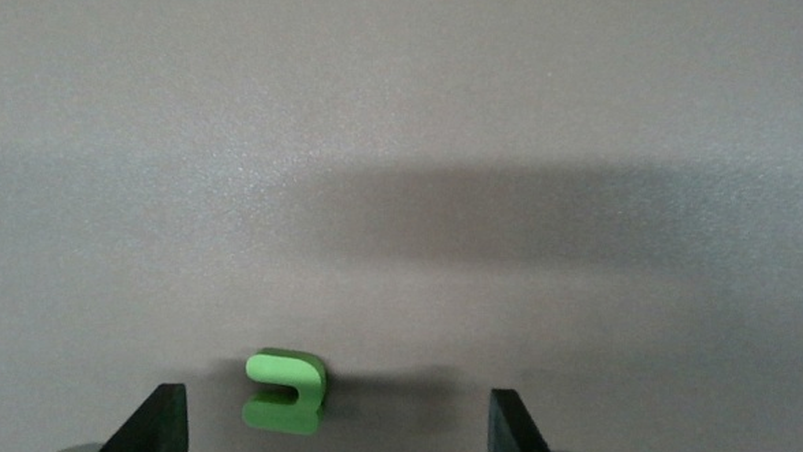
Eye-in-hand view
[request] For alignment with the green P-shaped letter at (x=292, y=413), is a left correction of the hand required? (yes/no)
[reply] yes
